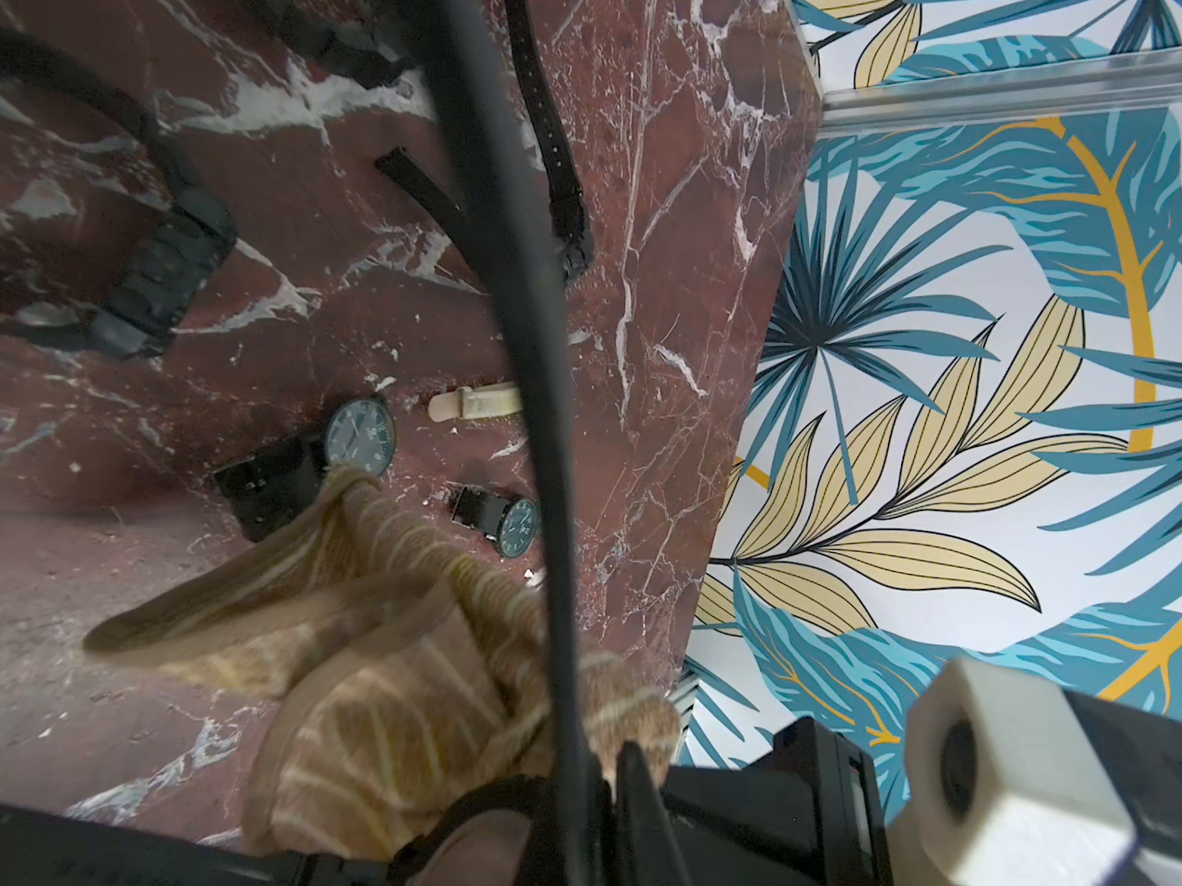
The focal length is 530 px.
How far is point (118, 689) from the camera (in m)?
0.205
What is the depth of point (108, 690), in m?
0.203
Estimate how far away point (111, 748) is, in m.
0.209
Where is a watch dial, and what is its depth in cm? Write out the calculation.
Location: (362, 434)
Edge pixels: (328, 426), (394, 441)
Size in pixels = sqrt((394 - 328)**2 + (441 - 426)**2) = 68 px
True size ~ 3.3 cm
Distance = focal length * true size / size in pixels = 530 * 3.3 / 68 = 25.7 cm
